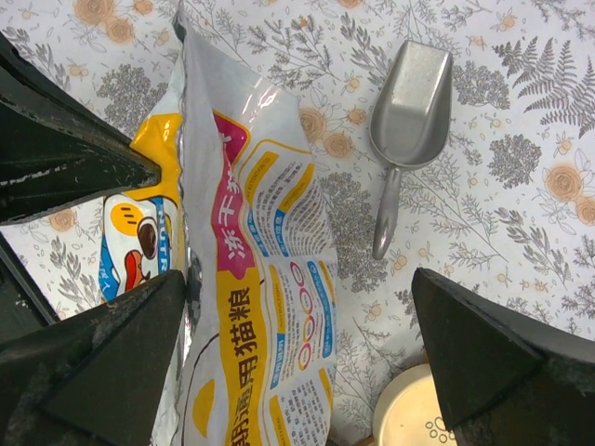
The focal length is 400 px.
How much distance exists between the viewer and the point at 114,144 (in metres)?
0.201

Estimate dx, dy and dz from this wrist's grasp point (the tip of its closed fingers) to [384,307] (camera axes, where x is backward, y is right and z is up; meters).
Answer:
(-0.273, 0.091, -0.069)

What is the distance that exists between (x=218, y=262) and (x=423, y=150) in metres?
0.319

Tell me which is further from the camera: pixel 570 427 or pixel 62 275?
pixel 62 275

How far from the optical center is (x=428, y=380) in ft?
1.182

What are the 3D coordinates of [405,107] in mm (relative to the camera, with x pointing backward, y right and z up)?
(-443, 119, 128)

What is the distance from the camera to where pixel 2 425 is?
60mm

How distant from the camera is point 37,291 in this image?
1.395ft

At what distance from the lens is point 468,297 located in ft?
0.356

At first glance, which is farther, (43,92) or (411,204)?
(411,204)

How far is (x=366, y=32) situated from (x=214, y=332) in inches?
16.01

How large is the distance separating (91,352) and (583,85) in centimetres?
54.9

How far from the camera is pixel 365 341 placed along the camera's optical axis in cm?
41.8

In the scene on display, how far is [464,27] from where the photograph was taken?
457 mm

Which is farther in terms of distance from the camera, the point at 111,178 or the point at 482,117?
the point at 482,117

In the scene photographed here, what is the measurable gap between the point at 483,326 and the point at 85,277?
430 mm

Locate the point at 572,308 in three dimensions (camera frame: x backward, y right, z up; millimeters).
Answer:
(-422, 293, -92)

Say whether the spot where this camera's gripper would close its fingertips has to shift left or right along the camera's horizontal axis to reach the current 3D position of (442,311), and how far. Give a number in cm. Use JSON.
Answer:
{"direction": "right", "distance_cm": 4.3}

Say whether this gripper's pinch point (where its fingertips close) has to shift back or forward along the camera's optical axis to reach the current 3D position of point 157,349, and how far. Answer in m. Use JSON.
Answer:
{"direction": "back", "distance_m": 0.027}

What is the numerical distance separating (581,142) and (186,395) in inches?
19.15

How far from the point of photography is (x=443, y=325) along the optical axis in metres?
0.117

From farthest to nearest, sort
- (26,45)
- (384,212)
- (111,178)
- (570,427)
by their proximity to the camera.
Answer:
(26,45) > (384,212) > (111,178) > (570,427)

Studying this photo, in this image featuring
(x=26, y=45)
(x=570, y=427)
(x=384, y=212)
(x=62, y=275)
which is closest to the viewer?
(x=570, y=427)

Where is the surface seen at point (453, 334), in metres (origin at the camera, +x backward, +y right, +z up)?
(-0.111, 0.043, -0.031)

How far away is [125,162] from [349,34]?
1.128ft

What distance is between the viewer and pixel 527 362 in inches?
2.90

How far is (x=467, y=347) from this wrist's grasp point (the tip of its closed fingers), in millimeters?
65
